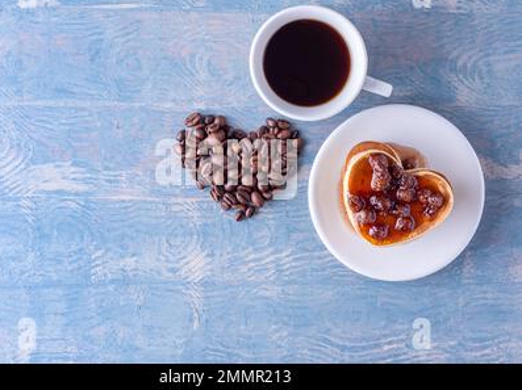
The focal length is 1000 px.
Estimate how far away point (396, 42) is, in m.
0.895
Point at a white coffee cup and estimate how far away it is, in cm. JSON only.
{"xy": [355, 65], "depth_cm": 85.4}
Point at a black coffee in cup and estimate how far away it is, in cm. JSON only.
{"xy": [307, 62], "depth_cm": 85.8}
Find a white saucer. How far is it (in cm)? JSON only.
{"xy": [439, 159], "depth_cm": 86.1}
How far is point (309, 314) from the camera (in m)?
0.895
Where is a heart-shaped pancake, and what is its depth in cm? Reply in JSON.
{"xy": [392, 193], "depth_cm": 82.0}
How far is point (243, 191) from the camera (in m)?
0.879
